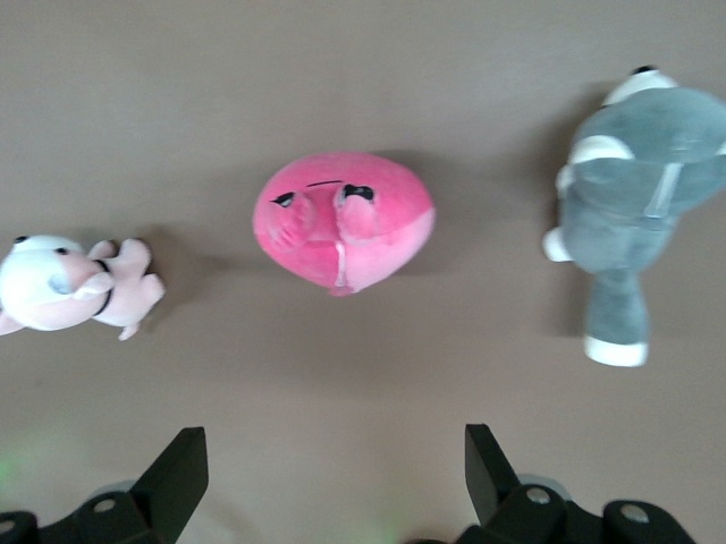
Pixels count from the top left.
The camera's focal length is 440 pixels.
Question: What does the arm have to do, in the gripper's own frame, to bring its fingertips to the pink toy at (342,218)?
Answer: Left: 0.7 centimetres, up: 8.2 centimetres, forward: 20.9 centimetres

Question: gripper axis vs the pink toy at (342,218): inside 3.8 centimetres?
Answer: No

